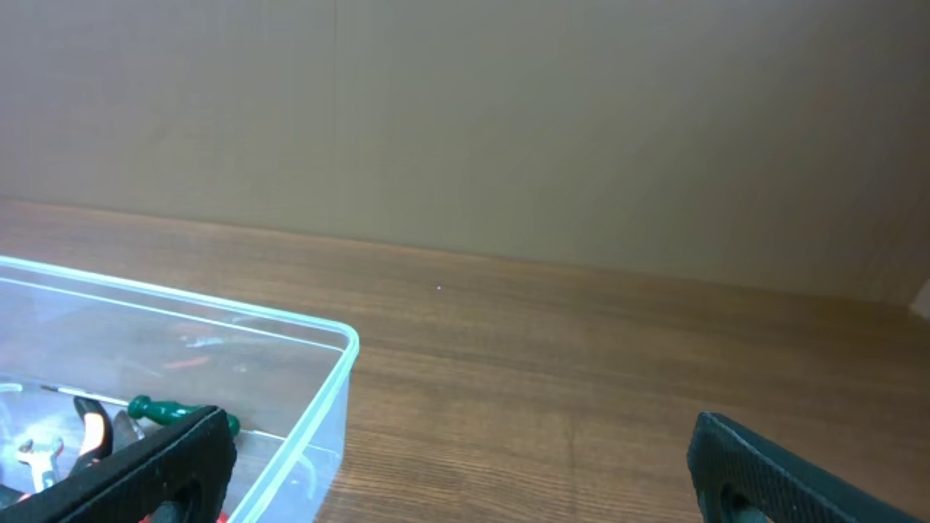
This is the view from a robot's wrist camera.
The green handle near <163, 411> lies ahead of the gripper tips, along the gripper axis, by 6.6 inches.
To grasp the green handle near <163, 411>, the jaws have to slide left.
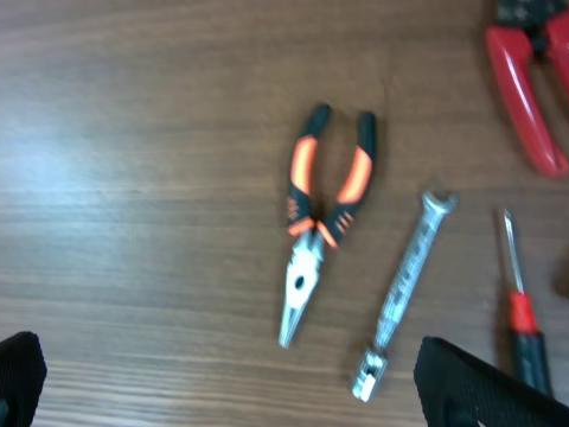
The red pliers near <538, 30> lies ahead of the gripper tips, along the gripper axis, by 7.5 inches.
To grasp the red pliers near <538, 30>, the jaws have to slide right.
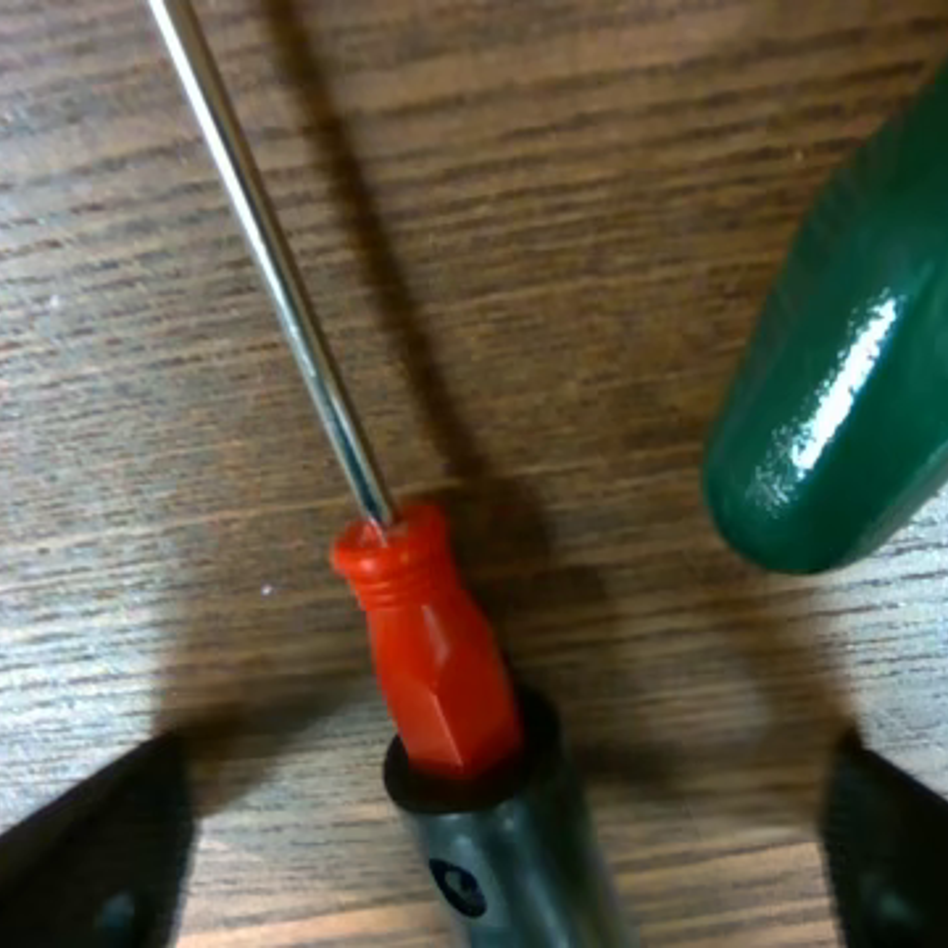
To grasp the green handle near <944, 280>, the jaws have to slide right.
